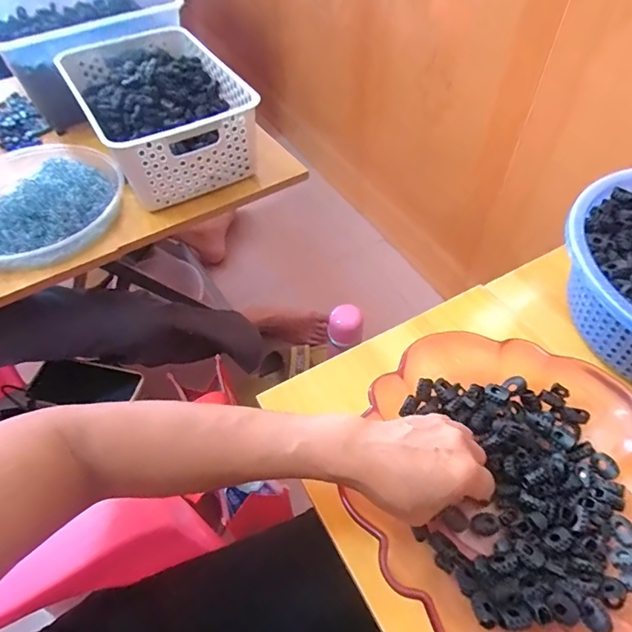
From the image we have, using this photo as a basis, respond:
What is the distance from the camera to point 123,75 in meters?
0.61

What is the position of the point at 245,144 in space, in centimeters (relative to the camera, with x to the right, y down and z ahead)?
(-9.5, -23.0, 59.6)

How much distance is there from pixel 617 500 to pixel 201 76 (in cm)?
70.7

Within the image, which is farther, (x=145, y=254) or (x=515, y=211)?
(x=145, y=254)

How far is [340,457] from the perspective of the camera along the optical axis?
30.2 centimetres

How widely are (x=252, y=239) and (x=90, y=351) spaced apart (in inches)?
33.85

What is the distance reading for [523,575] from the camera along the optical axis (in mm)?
334

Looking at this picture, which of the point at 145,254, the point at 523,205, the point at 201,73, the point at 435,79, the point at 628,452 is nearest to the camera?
the point at 628,452

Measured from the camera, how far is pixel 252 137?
1.959 feet

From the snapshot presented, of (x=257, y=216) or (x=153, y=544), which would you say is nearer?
(x=153, y=544)

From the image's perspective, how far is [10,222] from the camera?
0.54 meters

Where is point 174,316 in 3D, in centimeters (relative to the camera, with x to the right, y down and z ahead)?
(-24.8, 0.1, 78.1)

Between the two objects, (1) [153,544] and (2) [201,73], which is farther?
(2) [201,73]

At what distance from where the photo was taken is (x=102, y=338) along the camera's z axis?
27.52 inches

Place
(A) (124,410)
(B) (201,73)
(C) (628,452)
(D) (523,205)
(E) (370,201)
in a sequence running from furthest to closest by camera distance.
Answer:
(E) (370,201) → (D) (523,205) → (B) (201,73) → (C) (628,452) → (A) (124,410)

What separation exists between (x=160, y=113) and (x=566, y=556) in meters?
0.67

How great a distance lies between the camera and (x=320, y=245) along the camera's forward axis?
1.56m

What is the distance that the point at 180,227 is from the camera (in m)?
0.60

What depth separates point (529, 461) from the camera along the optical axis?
1.220 ft

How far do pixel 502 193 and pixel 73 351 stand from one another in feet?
2.56

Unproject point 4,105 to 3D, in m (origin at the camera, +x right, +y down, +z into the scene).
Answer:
(-0.535, -0.362, 0.765)

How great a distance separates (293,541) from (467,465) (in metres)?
0.25

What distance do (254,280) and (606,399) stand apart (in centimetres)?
126.8
